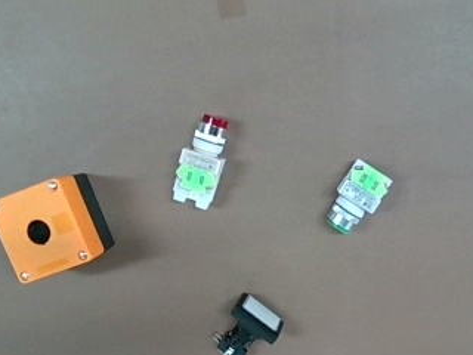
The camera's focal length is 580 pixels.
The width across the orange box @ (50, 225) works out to nine centimetres.
